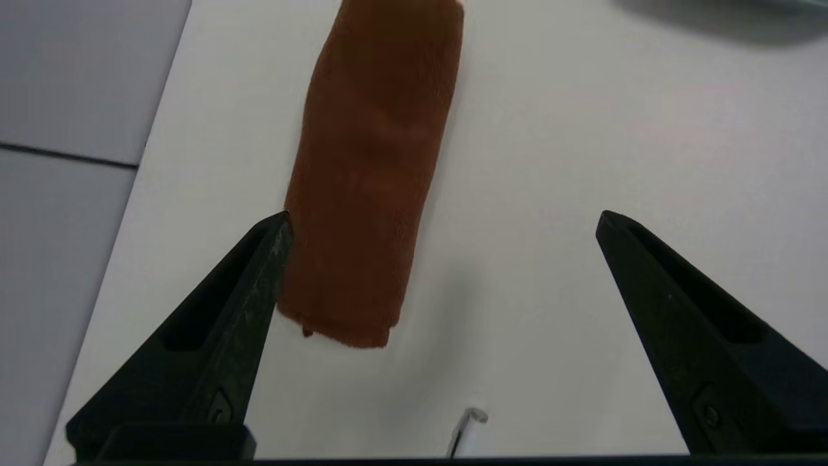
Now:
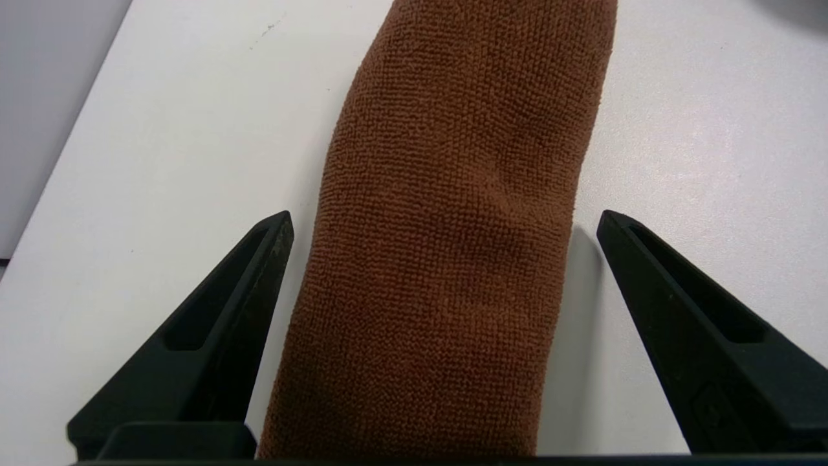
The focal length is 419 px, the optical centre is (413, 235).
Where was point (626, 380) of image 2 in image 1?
[498, 245]
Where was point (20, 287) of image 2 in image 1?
[146, 181]
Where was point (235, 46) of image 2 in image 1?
[263, 20]
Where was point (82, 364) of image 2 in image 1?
[184, 226]
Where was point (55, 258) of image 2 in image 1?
[163, 163]
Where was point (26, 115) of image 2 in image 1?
[137, 70]
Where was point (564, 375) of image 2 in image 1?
[461, 241]
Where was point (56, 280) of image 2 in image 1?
[165, 177]
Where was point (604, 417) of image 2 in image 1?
[483, 266]
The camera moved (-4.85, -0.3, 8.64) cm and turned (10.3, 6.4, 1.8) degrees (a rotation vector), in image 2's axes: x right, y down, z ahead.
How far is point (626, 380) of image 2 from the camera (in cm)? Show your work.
In image 1: (498, 245)
Lens distortion: small
Corrected for the turn = (498, 245) rotated by (-10.3, -6.4, -1.8) degrees = (453, 319)
Parallax in x = 453 - 626 = -173 px
Pixels from centre = 453 - 413 = 40 px
Depth = (focal length * move right - pixels from centre * move ahead) / parallax = (419 * (-4.85) - 40 * 8.64) / (-173) = (-2032.15 - 345.6) / (-173) = -2377.75 / (-173) = 13.7 cm
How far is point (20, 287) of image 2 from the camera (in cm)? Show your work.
In image 1: (146, 181)
Lens distortion: small
Corrected for the turn = (146, 181) rotated by (-10.3, -6.4, -1.8) degrees = (76, 265)
Parallax in x = 76 - 20 = 56 px
Pixels from centre = 76 - 413 = -337 px
Depth = (focal length * move right - pixels from centre * move ahead) / parallax = (419 * (-4.85) - (-337) * 8.64) / 56 = (-2032.15 - (-2911.68)) / 56 = 879.53 / 56 = 15.7 cm
